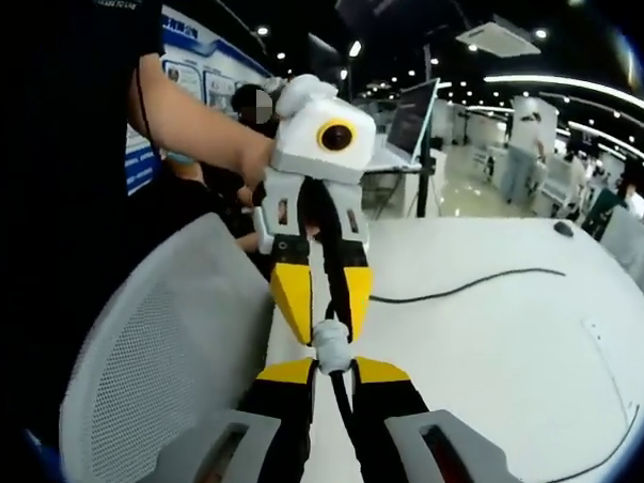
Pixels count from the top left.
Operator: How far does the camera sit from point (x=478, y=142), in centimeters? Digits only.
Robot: 386.1
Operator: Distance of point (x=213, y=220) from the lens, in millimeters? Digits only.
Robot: 329
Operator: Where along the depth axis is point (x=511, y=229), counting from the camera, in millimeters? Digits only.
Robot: 503
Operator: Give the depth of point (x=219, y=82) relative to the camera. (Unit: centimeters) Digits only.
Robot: 204.4
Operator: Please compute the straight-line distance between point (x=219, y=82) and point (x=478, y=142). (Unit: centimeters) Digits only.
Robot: 512.0
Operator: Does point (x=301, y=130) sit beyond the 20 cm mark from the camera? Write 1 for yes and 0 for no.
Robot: 0
